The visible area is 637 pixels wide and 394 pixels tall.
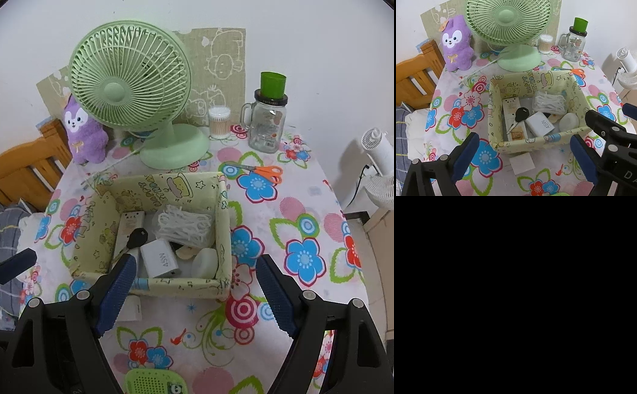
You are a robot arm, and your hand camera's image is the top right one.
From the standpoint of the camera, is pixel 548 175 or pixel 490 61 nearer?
pixel 548 175

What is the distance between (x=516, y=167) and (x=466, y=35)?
0.441 metres

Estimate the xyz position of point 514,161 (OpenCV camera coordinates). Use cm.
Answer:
(-0.7, 13.3, 21.6)

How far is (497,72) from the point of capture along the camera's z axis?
40.8 centimetres

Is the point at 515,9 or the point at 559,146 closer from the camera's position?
the point at 515,9

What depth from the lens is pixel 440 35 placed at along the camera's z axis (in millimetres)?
375

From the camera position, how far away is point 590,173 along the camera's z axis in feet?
0.190

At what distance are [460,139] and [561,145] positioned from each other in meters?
0.262

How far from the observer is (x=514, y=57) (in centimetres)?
41.6

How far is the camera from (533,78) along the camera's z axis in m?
0.267

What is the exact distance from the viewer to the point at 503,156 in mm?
244

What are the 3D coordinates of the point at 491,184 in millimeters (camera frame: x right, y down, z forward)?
(-60, 195, 205)

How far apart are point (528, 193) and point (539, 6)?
410 mm

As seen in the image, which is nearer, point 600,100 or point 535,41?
point 600,100

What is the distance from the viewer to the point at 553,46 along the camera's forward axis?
1.660 ft

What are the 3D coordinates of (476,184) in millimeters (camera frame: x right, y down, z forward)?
(-98, 202, 202)

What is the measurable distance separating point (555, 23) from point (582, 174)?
0.573 m

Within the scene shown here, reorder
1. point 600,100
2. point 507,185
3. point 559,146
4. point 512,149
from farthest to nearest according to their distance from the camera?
point 600,100 > point 559,146 > point 507,185 > point 512,149

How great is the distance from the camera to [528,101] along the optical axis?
1.031ft

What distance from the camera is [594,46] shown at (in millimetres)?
531

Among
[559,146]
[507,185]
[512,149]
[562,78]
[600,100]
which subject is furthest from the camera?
[600,100]

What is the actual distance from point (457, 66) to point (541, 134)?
0.393 meters

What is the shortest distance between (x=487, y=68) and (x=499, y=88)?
184 millimetres
